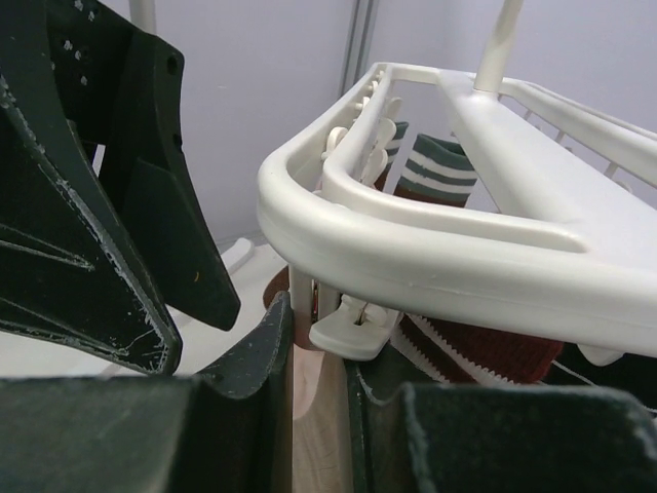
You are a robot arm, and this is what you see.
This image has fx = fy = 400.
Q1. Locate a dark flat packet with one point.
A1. I can't answer that: there isn't a dark flat packet in the photo.

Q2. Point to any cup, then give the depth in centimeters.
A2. I'd need a view that shows the cup, and this one doesn't.

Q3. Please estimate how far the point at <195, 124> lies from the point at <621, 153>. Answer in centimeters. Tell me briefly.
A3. 59.9 cm

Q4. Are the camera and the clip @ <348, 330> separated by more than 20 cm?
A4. No

